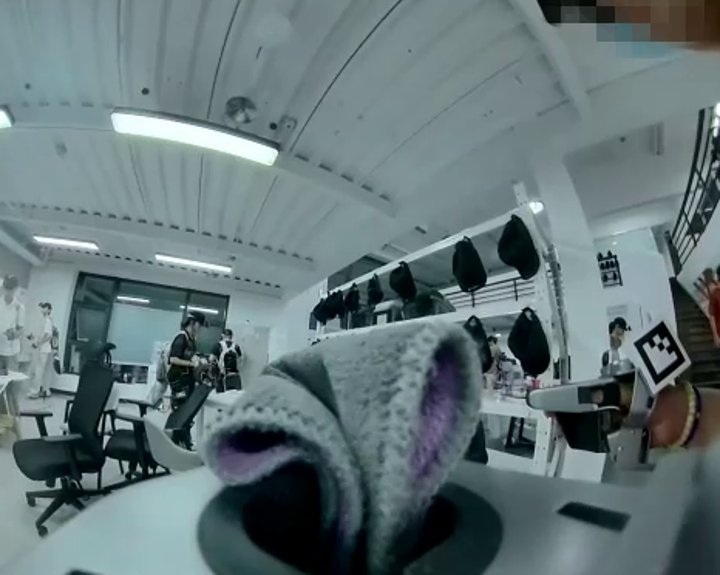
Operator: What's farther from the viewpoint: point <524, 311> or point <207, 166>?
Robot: Point <207, 166>
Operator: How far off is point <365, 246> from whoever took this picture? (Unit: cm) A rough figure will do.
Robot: Approx. 334 centimeters
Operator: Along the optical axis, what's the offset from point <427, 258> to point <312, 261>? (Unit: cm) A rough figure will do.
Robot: Approx. 265 centimeters
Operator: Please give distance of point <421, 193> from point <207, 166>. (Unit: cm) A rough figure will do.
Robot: Approx. 215 centimeters
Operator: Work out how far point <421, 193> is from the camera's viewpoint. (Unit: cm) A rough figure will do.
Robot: Approx. 239 centimeters
